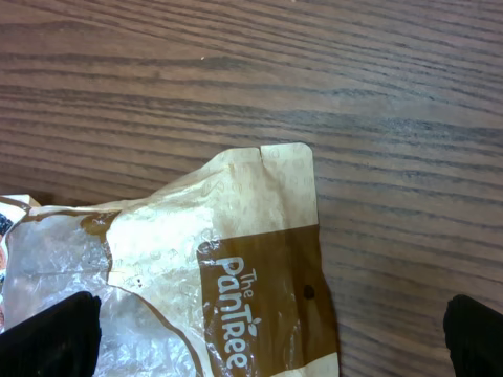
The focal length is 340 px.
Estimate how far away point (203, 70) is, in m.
0.19
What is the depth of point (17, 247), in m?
0.18
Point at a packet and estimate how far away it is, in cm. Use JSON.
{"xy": [195, 257], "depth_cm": 15.9}
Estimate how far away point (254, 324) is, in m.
0.16
